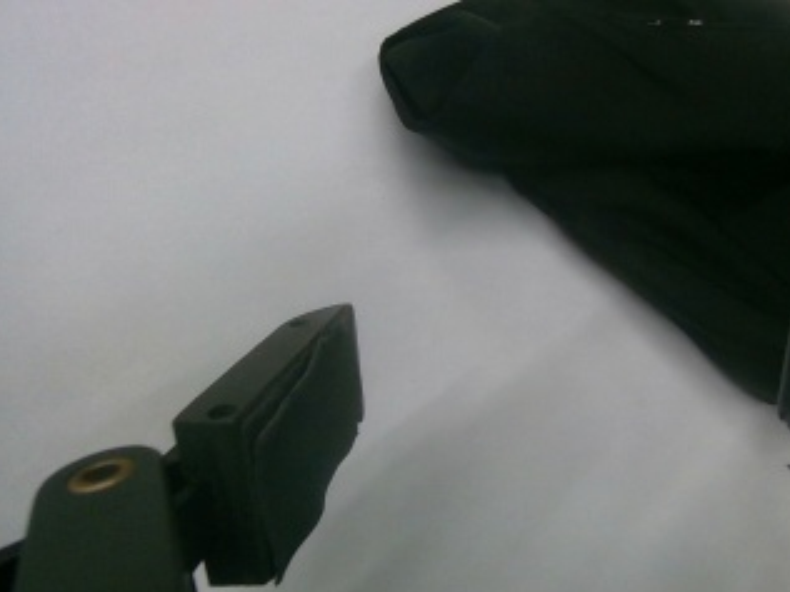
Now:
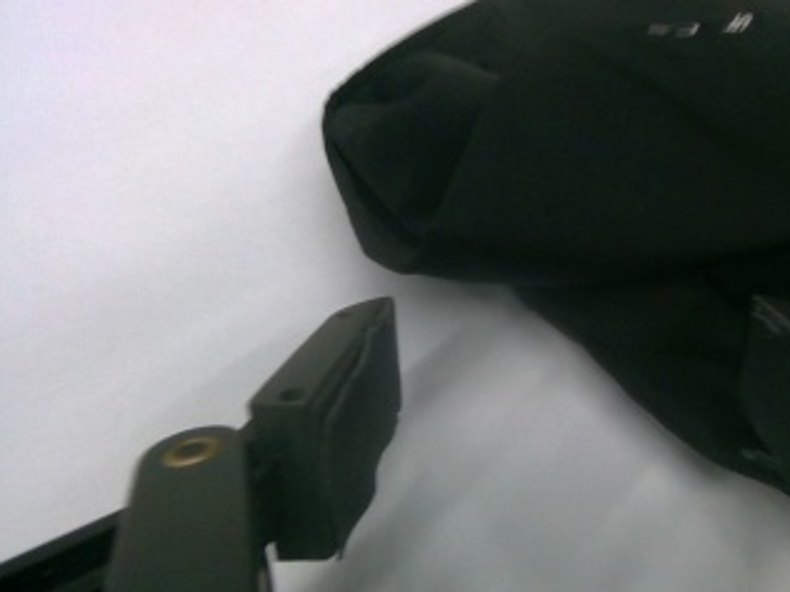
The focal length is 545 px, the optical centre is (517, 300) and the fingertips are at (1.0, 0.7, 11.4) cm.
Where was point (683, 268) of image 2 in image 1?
[632, 160]
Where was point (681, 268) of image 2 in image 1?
[630, 159]
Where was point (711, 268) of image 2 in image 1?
[652, 163]
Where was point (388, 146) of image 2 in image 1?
[428, 66]
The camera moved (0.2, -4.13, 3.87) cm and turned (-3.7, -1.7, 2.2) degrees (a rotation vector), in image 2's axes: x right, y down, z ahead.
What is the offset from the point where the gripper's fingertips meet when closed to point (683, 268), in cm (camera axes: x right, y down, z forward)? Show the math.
In image 1: (632, 160)
Lens distortion: small
Without the rotation = (632, 160) rotated by (3.7, 1.7, -2.2) degrees = (645, 116)
Disparity in y = 116 − 268 = -152 px
Pixels from centre = 116 − 300 = -184 px
Depth = (focal length × move down − pixels from centre × move ahead) ÷ disparity = (545 × (-4.13) − (-184) × 3.87) ÷ (-152) = (-2250.85 − (-712.08)) ÷ (-152) = -1538.77 ÷ (-152) = 10.1 cm
Right of the camera = (x − centre x) × depth ÷ focal length = (683 − 517) × 10.1 ÷ 545 = 3.1 cm
Down from the camera = (y − centre y) × depth ÷ focal length = (268 − 300) × 10.1 ÷ 545 = -0.6 cm
Offset = (right, down, depth) − fingertips = (3.1, -0.6, 10.1) − (1.0, 0.7, 11.4) = (2.1, -1.3, -1.3) cm
Between the fingers? maybe
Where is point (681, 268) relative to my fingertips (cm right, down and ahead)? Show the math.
In image 1: (630, 159)
Lens distortion: small
Without the rotation = (630, 159) rotated by (3.7, 1.7, -2.2) degrees = (643, 115)
Disparity in y = 115 − 268 = -153 px
Pixels from centre = 115 − 300 = -185 px
Depth = (focal length × move down − pixels from centre × move ahead) ÷ disparity = (545 × (-4.13) − (-185) × 3.87) ÷ (-153) = (-2250.85 − (-715.95)) ÷ (-153) = -1534.9 ÷ (-153) = 10.0 cm
Right of the camera = (x − centre x) × depth ÷ focal length = (681 − 517) × 10.0 ÷ 545 = 3.0 cm
Down from the camera = (y − centre y) × depth ÷ focal length = (268 − 300) × 10.0 ÷ 545 = -0.6 cm
Offset = (right, down, depth) − fingertips = (3.0, -0.6, 10.0) − (1.0, 0.7, 11.4) = (2.0, -1.3, -1.4) cm
Between the fingers? maybe
